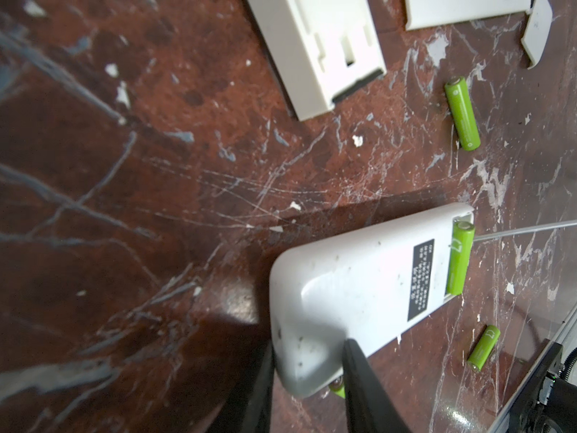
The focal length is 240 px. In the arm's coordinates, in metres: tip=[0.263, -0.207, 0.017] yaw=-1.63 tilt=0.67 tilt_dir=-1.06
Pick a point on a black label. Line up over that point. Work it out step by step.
Black label: at (423, 251)
Going straight down, the gripper lands at: (305, 356)
Offset right in the picture: about 0.057 m
Offset up in the picture: about 0.032 m
Picture right, in the arm's axes = (cos(yaw), sin(yaw)) = (cos(-1.63), sin(-1.63)) = (-0.059, -0.998)
Picture up, in the arm's axes = (-sin(yaw), cos(yaw)) = (0.998, -0.059)
Move = offset right * picture right + offset up * picture up = 0.057 * (-0.059, -0.998) + 0.032 * (0.998, -0.059) = (0.029, -0.059) m
New position = tip + move = (0.263, -0.207) + (0.029, -0.059) = (0.292, -0.266) m
Distance to move = sqrt(0.029^2 + (-0.059)^2) = 0.066 m
Lined up already (within 0.02 m)? 0.066 >= 0.02, so no
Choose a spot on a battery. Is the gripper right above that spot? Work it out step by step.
Battery: at (457, 86)
Going straight down, the gripper lands at: (305, 356)
Offset right in the picture: about 0.102 m
Offset up in the picture: about 0.113 m
Picture right, in the arm's axes = (cos(yaw), sin(yaw)) = (cos(-1.63), sin(-1.63)) = (-0.059, -0.998)
Picture up, in the arm's axes = (-sin(yaw), cos(yaw)) = (0.998, -0.059)
Move = offset right * picture right + offset up * picture up = 0.102 * (-0.059, -0.998) + 0.113 * (0.998, -0.059) = (0.107, -0.108) m
New position = tip + move = (0.263, -0.207) + (0.107, -0.108) = (0.370, -0.315) m
Distance to move = sqrt(0.107^2 + (-0.108)^2) = 0.152 m
Lined up (within 0.02 m)? 0.152 >= 0.02, so no
